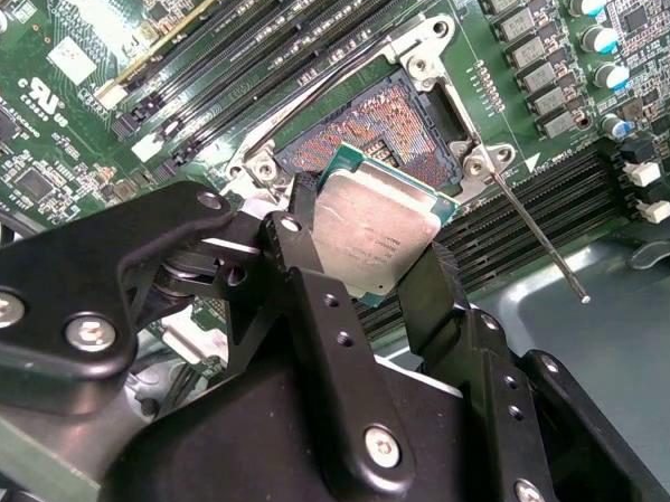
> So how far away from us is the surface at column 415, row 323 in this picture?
136 millimetres
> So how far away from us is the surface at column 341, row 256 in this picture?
150 millimetres
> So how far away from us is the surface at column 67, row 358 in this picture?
59 millimetres
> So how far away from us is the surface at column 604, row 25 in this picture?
155 millimetres
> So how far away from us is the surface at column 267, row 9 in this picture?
149 millimetres
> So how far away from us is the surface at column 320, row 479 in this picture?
63 millimetres
